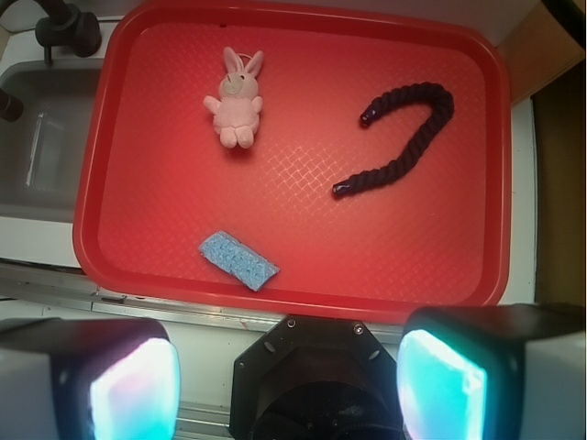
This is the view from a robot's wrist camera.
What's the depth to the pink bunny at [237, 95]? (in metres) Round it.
The depth is 0.27 m.
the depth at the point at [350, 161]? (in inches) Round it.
That's 12 in.
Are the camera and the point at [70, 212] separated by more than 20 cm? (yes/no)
Yes
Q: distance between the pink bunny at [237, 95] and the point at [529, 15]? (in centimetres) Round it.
approx 30 cm
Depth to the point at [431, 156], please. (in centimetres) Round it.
It's roughly 29 cm from the lens.
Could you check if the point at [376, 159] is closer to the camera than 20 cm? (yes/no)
No
